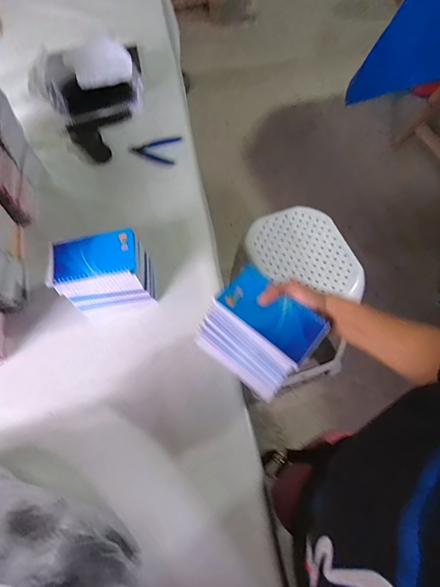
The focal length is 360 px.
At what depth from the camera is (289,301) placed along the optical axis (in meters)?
0.464

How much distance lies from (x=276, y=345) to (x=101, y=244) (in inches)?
12.72

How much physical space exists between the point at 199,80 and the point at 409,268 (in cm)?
153.1

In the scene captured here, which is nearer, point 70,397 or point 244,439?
point 244,439

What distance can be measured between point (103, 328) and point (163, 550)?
1.090 feet

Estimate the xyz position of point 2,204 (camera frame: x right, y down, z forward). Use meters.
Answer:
(-0.392, -0.161, 0.647)

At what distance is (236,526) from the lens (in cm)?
45.7

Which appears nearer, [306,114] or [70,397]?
[70,397]

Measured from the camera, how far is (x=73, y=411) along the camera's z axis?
554 millimetres

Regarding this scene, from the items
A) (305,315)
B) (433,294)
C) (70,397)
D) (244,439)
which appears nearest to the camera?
(305,315)

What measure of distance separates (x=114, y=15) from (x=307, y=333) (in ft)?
3.628

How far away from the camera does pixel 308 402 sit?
4.318ft

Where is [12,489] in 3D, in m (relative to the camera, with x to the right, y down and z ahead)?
(-0.251, 0.237, 0.436)

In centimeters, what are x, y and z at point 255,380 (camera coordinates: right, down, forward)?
(4.7, 11.5, 47.2)

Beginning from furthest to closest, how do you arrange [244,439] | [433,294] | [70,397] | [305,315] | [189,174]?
[433,294], [189,174], [70,397], [244,439], [305,315]

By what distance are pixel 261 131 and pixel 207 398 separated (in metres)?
1.518

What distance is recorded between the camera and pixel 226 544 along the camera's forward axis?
1.473ft

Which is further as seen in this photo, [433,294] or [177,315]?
[433,294]

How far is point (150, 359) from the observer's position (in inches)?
22.65

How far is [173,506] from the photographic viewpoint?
47.5 centimetres

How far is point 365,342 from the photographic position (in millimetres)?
449

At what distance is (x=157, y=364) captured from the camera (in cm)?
56.9

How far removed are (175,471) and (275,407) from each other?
0.877 meters
